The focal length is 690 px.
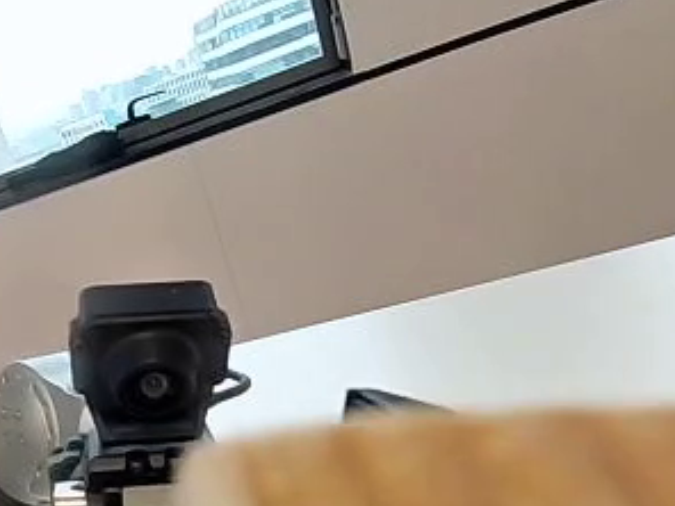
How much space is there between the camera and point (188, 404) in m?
0.191

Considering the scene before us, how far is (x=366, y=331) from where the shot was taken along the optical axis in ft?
2.611

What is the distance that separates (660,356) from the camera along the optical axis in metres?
0.624

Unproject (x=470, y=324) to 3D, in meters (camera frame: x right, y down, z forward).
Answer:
(0.132, 0.075, 0.752)

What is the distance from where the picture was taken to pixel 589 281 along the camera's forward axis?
30.95 inches

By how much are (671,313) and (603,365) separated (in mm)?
99

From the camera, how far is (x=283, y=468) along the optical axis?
2.04 inches

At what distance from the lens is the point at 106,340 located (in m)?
0.178

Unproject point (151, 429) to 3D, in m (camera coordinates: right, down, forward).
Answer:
(-0.053, 0.051, 0.191)

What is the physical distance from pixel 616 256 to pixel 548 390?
26.6cm

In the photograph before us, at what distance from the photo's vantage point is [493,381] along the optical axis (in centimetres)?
64.3

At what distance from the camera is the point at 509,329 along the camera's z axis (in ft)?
2.388

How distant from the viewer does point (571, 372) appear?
63.0 centimetres

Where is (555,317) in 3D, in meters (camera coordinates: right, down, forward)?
(0.203, 0.066, 0.728)

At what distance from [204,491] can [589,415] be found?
0.101ft
